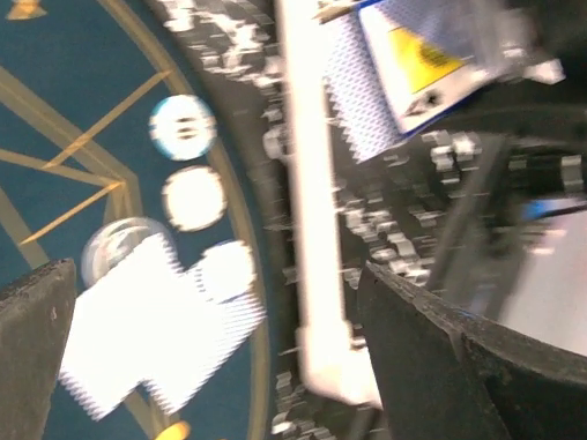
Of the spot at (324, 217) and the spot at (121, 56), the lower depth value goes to the spot at (121, 56).
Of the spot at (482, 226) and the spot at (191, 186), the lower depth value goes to the spot at (191, 186).
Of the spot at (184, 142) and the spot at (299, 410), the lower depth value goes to the spot at (184, 142).
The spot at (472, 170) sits 55.4 cm from the camera.
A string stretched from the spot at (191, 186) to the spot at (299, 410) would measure 19.0 cm.
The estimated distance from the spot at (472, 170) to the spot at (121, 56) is 39.8 cm.
